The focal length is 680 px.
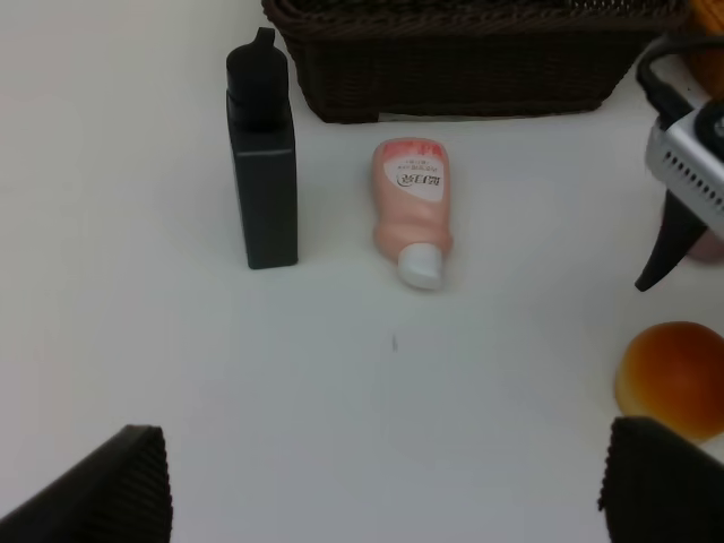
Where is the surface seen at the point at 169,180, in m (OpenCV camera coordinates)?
(-0.140, -0.068, 0.485)

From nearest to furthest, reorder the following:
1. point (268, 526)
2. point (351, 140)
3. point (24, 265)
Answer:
point (268, 526)
point (24, 265)
point (351, 140)

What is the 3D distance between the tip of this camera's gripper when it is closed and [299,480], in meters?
0.261

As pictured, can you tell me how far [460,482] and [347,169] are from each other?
240mm

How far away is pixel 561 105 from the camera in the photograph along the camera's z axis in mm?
542

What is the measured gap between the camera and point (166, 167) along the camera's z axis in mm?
492

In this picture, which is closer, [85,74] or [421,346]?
[421,346]

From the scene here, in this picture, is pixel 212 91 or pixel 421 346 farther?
pixel 212 91

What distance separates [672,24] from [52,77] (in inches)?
17.92

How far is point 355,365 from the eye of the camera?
411 mm

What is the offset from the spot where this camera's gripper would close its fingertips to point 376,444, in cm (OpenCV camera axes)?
(0.1, 6.3, 26.0)

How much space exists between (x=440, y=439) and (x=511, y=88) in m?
0.275

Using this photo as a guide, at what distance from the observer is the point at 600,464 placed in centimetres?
38.7

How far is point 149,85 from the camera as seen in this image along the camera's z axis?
0.538 metres

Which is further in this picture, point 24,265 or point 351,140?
point 351,140

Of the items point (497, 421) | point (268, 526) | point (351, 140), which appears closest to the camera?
point (268, 526)

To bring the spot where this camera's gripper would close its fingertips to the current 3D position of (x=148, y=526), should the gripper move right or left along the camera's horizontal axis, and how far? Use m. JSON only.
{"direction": "left", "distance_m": 0.039}

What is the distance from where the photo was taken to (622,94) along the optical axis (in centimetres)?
57.3

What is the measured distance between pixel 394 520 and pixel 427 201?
199 millimetres

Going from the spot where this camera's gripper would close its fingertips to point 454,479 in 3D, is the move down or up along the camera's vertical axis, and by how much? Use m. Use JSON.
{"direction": "down", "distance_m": 0.080}

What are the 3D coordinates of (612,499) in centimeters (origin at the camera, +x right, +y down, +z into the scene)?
(4.2, 3.8, 12.0)

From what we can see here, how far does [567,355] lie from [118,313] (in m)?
0.277

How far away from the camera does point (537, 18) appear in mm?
455

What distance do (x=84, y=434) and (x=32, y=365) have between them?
56 mm

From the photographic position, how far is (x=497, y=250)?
47.0 centimetres

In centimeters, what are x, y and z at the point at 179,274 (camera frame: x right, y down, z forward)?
(-12.1, -0.1, 44.0)

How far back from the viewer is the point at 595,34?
47.6cm
